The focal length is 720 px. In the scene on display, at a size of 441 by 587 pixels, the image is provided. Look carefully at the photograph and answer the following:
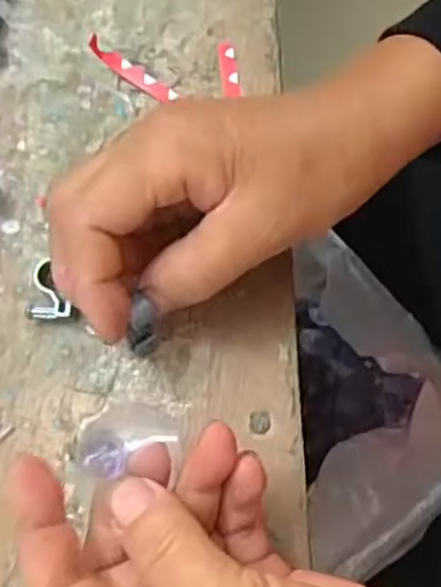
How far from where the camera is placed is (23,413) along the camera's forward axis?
293 mm

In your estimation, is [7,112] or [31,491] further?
[7,112]

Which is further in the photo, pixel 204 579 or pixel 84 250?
pixel 84 250

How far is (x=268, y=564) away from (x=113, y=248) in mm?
119

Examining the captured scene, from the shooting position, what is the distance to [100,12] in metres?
0.334

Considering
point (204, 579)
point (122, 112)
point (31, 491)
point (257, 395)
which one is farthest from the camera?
point (122, 112)

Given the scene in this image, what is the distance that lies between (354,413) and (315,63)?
915 mm

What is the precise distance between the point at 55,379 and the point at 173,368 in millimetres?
46

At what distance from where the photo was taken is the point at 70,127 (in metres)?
0.321

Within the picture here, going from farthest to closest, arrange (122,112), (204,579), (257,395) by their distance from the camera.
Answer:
(122,112) > (257,395) > (204,579)

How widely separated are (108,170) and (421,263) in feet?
1.052

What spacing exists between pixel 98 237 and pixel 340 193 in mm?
81

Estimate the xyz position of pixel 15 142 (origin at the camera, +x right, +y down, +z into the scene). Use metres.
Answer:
(-0.088, -0.066, 0.322)

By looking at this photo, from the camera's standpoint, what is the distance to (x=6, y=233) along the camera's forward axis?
1.021 ft

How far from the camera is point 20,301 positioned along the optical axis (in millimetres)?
304

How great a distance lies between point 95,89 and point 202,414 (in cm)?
15.2

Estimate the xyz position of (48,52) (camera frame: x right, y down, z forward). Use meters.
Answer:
(-0.077, -0.110, 0.333)

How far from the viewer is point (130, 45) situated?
327 millimetres

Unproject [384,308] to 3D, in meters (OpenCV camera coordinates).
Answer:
(0.114, 0.010, 0.492)

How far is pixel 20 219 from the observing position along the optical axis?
1.025 ft

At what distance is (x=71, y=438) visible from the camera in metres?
0.288

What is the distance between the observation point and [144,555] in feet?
0.683

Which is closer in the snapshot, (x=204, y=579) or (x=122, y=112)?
(x=204, y=579)
